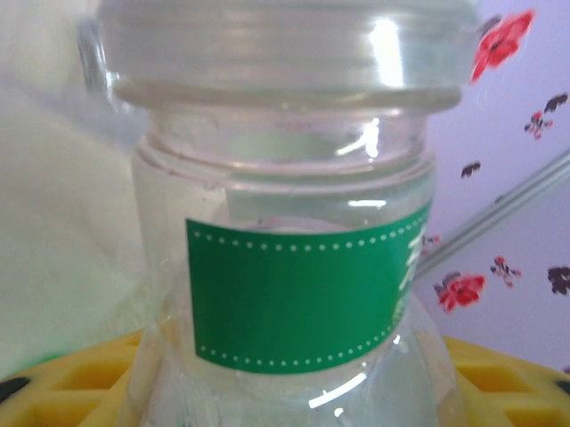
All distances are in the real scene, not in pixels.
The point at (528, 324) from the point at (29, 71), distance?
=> 34.9 in.
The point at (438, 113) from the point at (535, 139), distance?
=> 9.7 in.
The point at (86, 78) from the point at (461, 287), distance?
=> 32.3 in.
